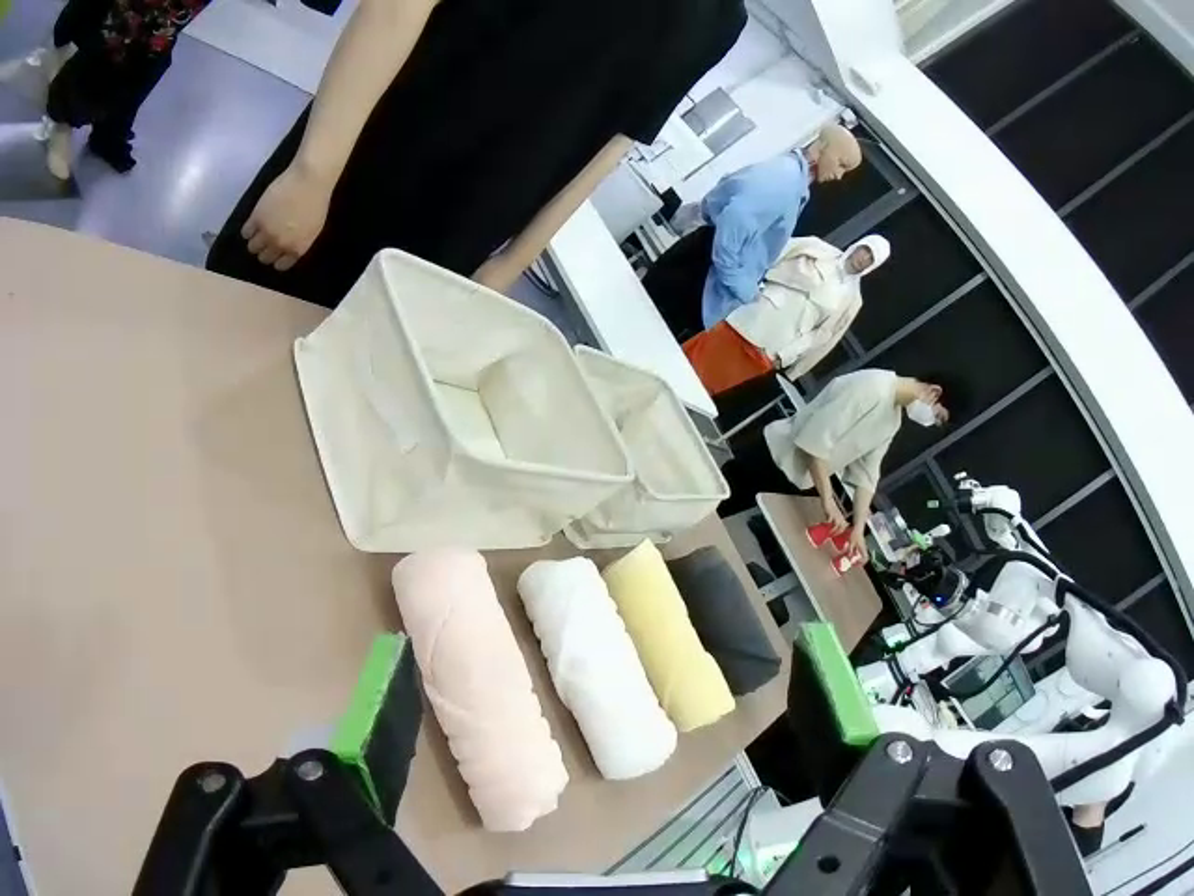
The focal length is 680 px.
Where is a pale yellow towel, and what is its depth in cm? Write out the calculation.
Position in the image: (691, 686)
Edge pixels: (625, 556), (708, 723)
Apparent size = sqrt((708 - 625)**2 + (723 - 556)**2) = 186 px
True size ~ 20.7 cm
Depth = focal length * true size / apparent size = 680 * 20.7 / 186 = 75.7 cm
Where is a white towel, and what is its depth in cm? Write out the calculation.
Position in the image: (594, 663)
Edge pixels: (543, 561), (646, 772)
Apparent size = sqrt((646 - 543)**2 + (772 - 561)**2) = 235 px
True size ~ 21.3 cm
Depth = focal length * true size / apparent size = 680 * 21.3 / 235 = 61.6 cm
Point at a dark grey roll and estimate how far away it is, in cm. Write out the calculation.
Position in the image: (732, 633)
Edge pixels: (692, 553), (759, 686)
Apparent size = sqrt((759 - 692)**2 + (686 - 553)**2) = 149 px
True size ~ 20.4 cm
Depth = focal length * true size / apparent size = 680 * 20.4 / 149 = 93.1 cm
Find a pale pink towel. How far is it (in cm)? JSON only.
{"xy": [478, 689], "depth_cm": 45.1}
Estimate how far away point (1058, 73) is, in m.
3.09
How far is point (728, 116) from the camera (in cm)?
365.9
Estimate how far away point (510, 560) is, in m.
0.66
